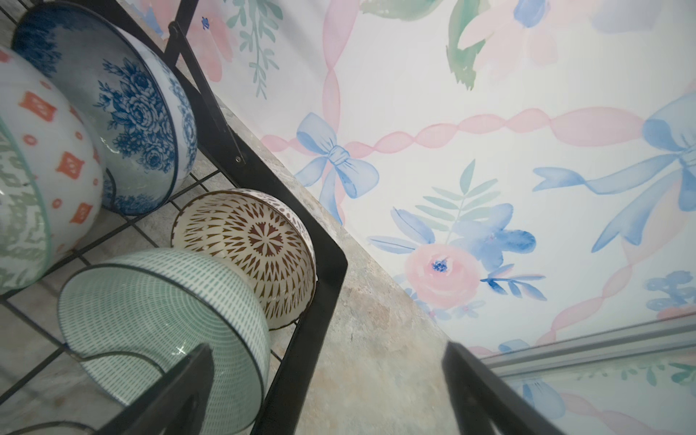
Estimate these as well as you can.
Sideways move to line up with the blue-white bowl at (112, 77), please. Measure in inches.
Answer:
Something like 6.3 in to the left.
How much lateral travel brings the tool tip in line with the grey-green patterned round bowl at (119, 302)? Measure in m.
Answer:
Roughly 0.121 m to the left for the grey-green patterned round bowl at (119, 302).
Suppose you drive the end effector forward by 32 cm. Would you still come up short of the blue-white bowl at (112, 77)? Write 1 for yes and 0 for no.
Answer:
0
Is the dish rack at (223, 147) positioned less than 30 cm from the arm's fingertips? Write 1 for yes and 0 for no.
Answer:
1
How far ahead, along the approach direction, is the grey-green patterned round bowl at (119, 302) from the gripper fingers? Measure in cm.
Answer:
4.6 cm in the pointing direction.
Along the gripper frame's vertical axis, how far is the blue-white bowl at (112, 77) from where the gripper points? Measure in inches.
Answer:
The gripper's vertical error to the blue-white bowl at (112, 77), expressed in its own frame, is 3.7 in up.
